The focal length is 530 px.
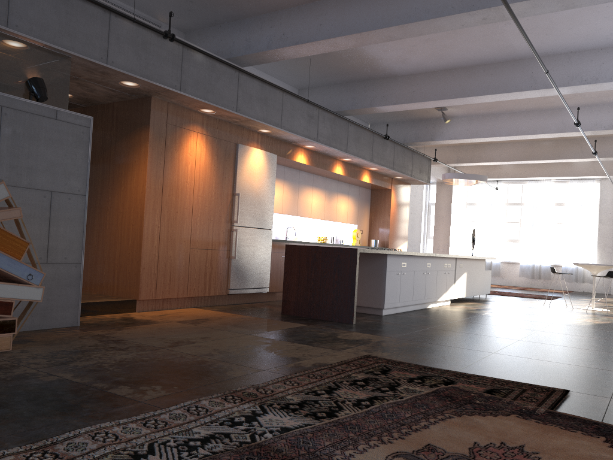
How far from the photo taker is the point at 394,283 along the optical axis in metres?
7.98

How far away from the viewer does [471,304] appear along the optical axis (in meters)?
10.5

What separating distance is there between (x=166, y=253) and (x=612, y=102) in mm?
8440

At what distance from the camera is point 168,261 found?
22.9ft

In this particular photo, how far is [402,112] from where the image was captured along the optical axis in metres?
11.4

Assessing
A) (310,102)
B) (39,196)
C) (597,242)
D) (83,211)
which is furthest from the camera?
(597,242)

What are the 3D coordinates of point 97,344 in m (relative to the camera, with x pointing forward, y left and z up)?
(4.55, 1.98, -0.88)

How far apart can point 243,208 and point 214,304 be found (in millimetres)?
1511

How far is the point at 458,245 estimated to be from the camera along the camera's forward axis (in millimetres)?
19992

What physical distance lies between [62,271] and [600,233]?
16939mm

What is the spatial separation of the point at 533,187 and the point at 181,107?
14.9m

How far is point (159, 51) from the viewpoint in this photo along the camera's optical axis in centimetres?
613

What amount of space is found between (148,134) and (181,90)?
2.37 ft

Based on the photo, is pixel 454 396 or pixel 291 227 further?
pixel 291 227

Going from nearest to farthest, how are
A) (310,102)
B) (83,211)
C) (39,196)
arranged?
(39,196)
(83,211)
(310,102)

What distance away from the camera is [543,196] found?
18.6 meters

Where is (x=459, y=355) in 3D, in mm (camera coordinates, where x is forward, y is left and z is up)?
(4983, -1227, -1070)

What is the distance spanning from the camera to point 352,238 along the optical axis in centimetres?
1244

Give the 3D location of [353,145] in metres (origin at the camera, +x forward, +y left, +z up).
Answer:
(10.00, -0.46, 1.81)

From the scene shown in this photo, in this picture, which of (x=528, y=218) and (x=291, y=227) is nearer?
(x=291, y=227)

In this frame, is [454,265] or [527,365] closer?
[527,365]

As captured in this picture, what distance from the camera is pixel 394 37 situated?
20.5 feet

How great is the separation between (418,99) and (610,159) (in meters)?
6.44
